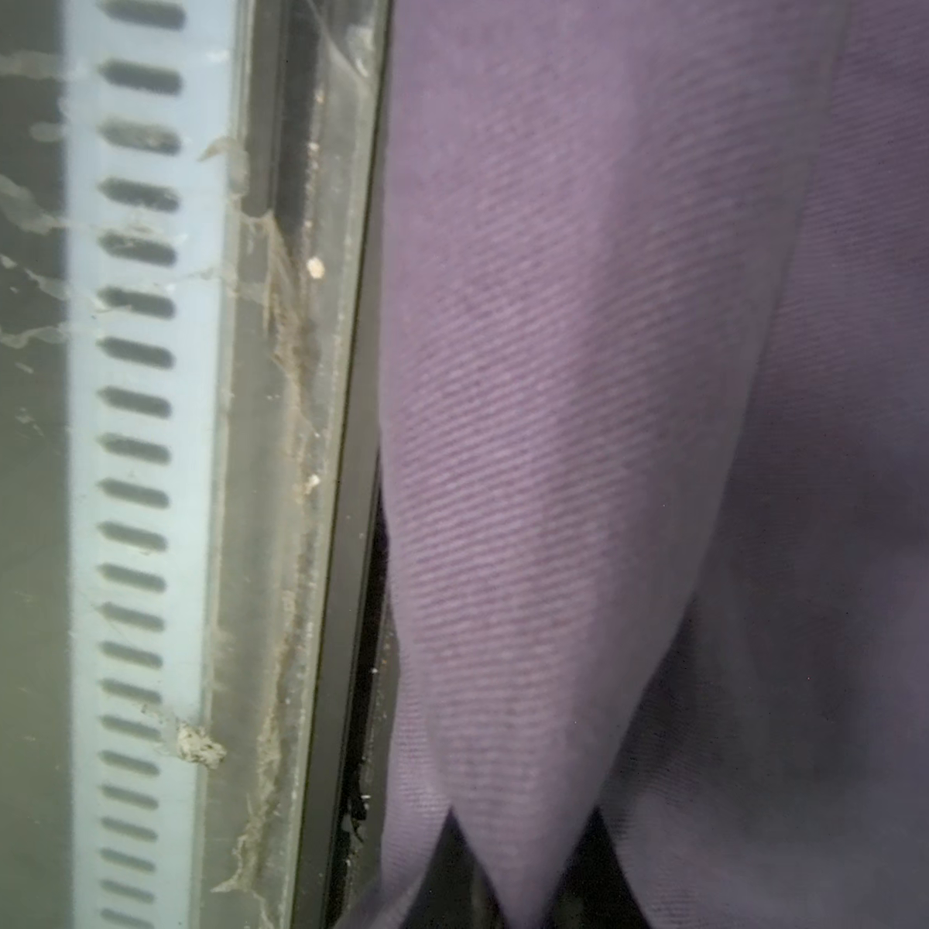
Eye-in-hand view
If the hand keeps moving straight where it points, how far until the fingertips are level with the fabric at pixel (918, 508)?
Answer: 1.1 inches.
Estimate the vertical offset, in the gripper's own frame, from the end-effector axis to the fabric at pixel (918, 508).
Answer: 1.3 inches up.
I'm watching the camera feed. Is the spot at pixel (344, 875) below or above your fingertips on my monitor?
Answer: Below.
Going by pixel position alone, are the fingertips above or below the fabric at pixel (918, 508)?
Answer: Below.
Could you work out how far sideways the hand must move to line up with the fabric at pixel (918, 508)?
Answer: 3.2 inches right.
